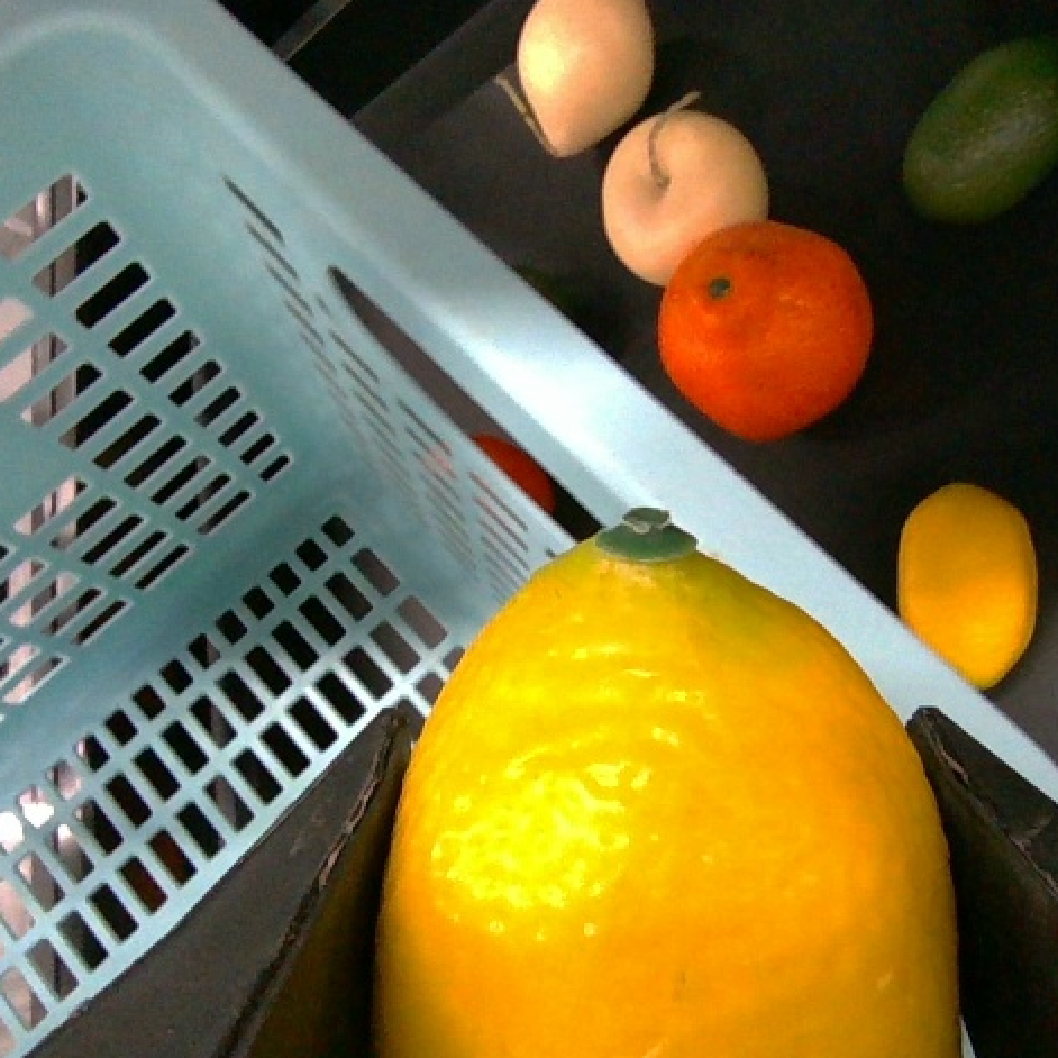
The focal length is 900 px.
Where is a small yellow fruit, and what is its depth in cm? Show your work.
Location: (964, 582)
Endpoints: (897, 586), (1038, 586)
Size in the image = 1038 − 897 = 141 px
True size ≈ 5.1 cm
Depth = focal length × true size ÷ size in the image = 900 × 5.1 ÷ 141 = 32.6 cm
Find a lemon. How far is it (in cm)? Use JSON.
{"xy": [668, 830], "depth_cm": 6.9}
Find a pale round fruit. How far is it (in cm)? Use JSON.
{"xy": [681, 194], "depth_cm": 41.7}
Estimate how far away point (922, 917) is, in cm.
7.5
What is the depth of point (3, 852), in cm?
32.0
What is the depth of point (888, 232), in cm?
42.3
